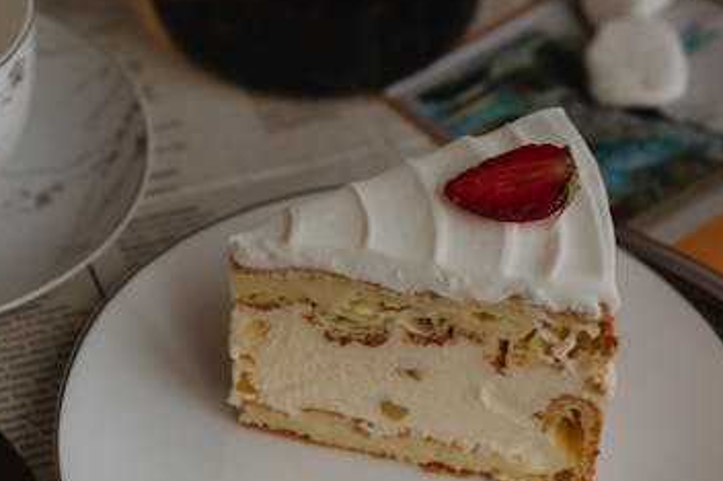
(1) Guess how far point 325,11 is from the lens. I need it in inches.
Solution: Maybe 30.8 inches.
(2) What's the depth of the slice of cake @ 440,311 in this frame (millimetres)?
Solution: It's 673 millimetres away.
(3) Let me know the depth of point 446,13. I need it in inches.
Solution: 31.8 inches or so.
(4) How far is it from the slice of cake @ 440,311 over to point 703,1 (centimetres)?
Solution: That's roughly 21.9 centimetres.
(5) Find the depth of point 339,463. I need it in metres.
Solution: Its depth is about 0.688 metres.
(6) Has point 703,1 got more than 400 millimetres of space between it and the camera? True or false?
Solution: true
